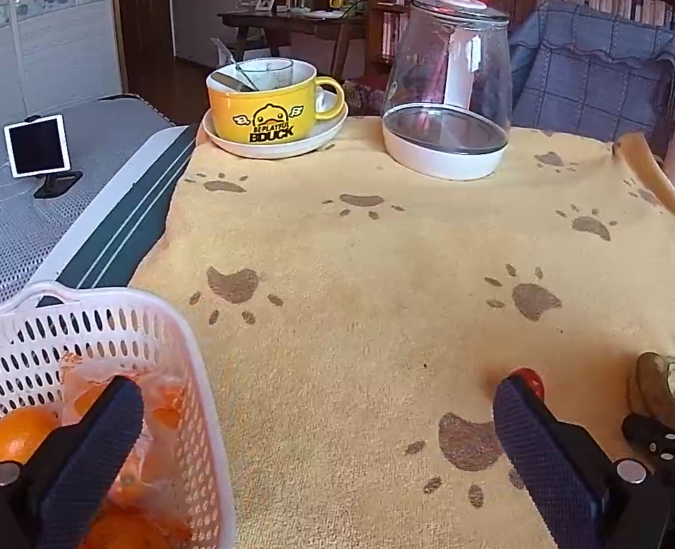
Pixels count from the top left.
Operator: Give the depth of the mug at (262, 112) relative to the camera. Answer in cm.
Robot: Its depth is about 44.9 centimetres.
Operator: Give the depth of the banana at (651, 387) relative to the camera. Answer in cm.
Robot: Its depth is about 22.5 centimetres.
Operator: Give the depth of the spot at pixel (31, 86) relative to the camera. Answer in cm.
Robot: Its depth is about 251.7 centimetres.
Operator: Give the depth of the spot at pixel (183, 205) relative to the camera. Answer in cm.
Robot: Its depth is about 37.9 centimetres.
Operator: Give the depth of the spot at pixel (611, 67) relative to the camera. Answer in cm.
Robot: Its depth is about 92.4 centimetres.
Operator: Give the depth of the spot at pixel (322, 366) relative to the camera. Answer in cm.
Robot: Its depth is about 27.0 centimetres.
